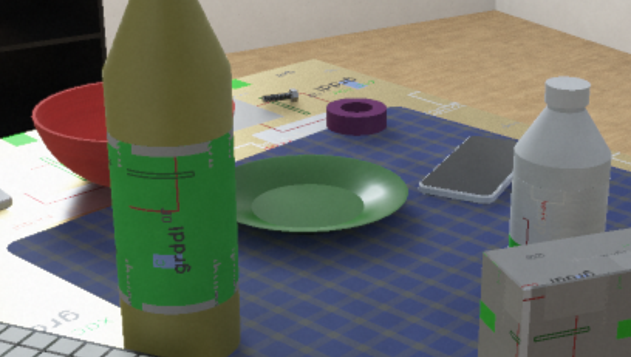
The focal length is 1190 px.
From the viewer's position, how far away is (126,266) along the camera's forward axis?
0.746 meters

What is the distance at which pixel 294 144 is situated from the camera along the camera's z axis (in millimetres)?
1138

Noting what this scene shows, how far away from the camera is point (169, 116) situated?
0.697m

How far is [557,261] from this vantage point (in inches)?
20.14

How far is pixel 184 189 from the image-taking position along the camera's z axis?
2.346ft

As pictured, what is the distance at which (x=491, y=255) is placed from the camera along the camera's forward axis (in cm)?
51.8

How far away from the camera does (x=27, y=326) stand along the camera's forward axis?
2.676ft

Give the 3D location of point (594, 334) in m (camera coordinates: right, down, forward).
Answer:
(0.121, 0.068, 0.510)

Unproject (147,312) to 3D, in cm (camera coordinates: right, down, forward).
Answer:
(-10.3, 8.3, 74.8)

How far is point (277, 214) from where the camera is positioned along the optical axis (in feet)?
3.200

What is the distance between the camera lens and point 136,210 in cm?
72.3
